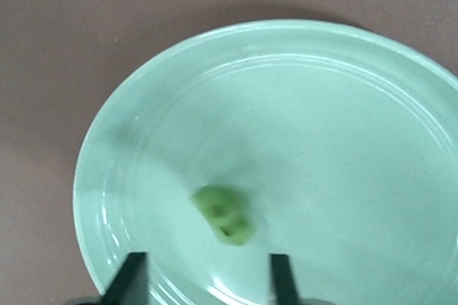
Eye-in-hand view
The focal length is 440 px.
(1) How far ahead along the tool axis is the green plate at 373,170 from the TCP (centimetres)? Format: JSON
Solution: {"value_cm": 4}
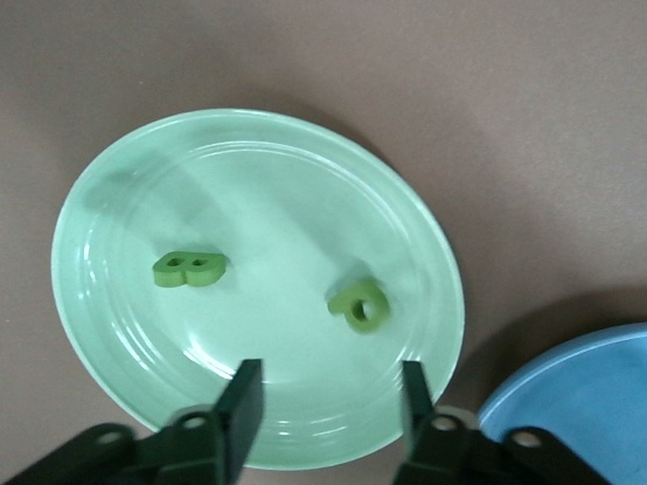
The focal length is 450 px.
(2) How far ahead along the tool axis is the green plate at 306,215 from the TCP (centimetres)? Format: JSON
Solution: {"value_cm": 6}
